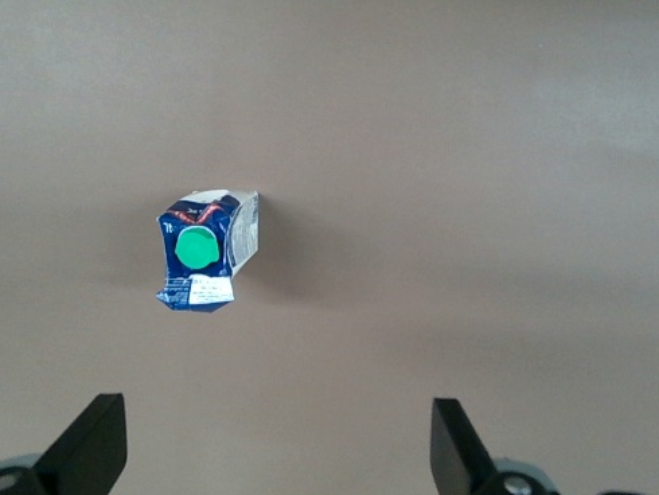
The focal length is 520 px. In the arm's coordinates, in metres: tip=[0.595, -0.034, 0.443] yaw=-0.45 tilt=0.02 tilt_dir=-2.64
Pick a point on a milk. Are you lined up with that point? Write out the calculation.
Milk: at (205, 253)
Where the gripper would land: (308, 224)
Error right in the picture ≈ -0.076 m
Error up in the picture ≈ 0.006 m, ignoring height (the point only appears below the landing spot because of the viewpoint)
Picture right, in the arm's axes = (cos(yaw), sin(yaw)) = (cos(-0.45), sin(-0.45)) = (0.900, -0.435)
Picture up, in the arm's axes = (-sin(yaw), cos(yaw)) = (0.435, 0.900)
Move = error right · picture right + error up · picture up = -0.076 · (0.900, -0.435) + 0.006 · (0.435, 0.900) = (-0.066, 0.038) m
Target = tip + move = (0.595, -0.034) + (-0.066, 0.038) = (0.529, 0.004) m
Distance to move = √((-0.066)² + 0.038²) = 0.076 m
Lined up (within 0.02 m)? 0.076 ≥ 0.02, so no
